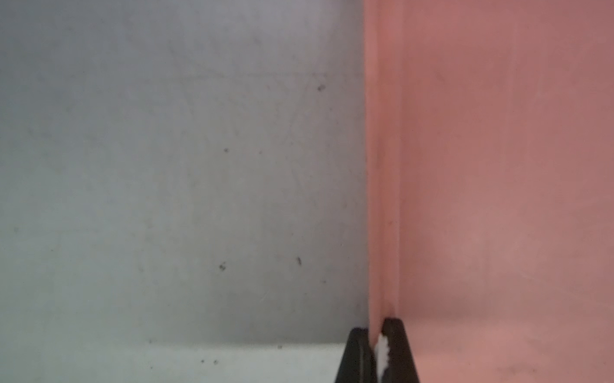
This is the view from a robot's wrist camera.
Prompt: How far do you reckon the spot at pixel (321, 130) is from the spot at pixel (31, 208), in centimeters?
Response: 8.6

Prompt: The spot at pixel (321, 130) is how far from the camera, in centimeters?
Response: 7.8

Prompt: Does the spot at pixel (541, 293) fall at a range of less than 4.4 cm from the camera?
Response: no

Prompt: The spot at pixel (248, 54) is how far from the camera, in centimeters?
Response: 7.4

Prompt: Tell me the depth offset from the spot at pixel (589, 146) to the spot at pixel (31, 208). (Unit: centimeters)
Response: 3.3

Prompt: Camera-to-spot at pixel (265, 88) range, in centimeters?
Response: 7.6

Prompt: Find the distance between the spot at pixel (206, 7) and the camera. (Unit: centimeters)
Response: 7.2

